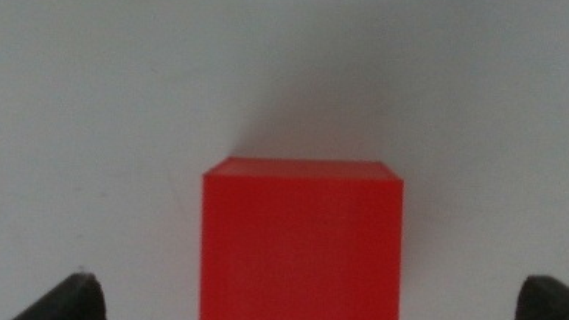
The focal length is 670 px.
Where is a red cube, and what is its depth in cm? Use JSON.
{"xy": [301, 220], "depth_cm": 16.4}
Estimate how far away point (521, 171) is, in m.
0.209
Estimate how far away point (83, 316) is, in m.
0.105
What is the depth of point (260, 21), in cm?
20.8
